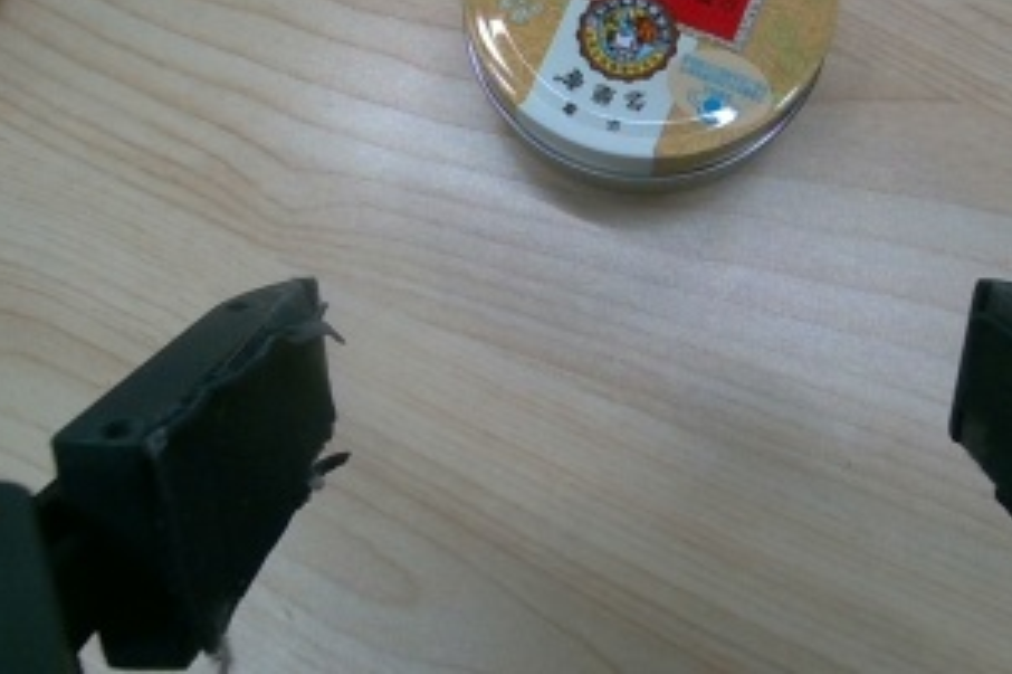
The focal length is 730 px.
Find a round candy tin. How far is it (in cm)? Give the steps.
Pixel: (648, 18)
Endpoints: (470, 28), (832, 28)
Size in pixels = 832 − 470 = 362 px
Physical size ≈ 6.5 cm
Depth = focal length × physical size ÷ size in pixels = 730 × 6.5 ÷ 362 = 13.1 cm
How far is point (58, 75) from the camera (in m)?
0.157
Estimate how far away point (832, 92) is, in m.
0.153
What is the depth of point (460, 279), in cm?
14.6
